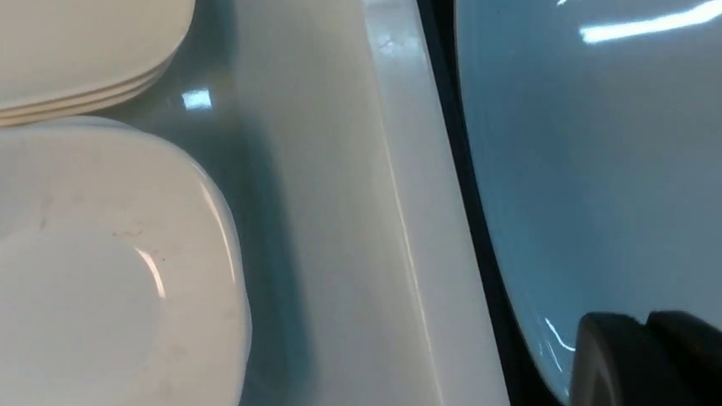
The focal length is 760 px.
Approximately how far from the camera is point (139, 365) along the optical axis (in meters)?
0.271

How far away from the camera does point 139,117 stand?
1.073 ft

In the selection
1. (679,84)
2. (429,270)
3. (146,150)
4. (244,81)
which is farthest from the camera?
(679,84)

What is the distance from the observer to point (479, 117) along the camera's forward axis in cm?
36.5

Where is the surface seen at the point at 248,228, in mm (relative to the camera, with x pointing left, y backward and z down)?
(50, -334, 11)

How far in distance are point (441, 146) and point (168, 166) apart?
10.4cm

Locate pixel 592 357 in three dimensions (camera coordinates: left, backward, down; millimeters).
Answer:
(-33, -109, 22)

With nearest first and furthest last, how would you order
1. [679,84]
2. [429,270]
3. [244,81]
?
[429,270] < [244,81] < [679,84]

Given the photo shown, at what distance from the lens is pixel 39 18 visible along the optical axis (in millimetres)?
292

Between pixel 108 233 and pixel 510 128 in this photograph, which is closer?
pixel 108 233

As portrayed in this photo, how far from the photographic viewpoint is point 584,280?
36.9 cm

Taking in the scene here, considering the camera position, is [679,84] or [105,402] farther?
[679,84]

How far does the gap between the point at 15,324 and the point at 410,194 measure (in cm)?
15.1

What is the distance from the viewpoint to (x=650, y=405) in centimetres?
9.4

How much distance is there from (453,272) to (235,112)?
0.167 m

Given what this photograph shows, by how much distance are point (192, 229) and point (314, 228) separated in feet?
0.142

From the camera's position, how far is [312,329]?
29.7 centimetres

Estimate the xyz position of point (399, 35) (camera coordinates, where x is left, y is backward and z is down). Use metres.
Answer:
(-0.011, -0.210, -0.047)

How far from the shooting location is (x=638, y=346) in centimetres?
10.5

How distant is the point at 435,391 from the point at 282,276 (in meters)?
0.129

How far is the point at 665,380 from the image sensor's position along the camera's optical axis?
9.8cm

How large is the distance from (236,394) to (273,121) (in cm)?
10.3
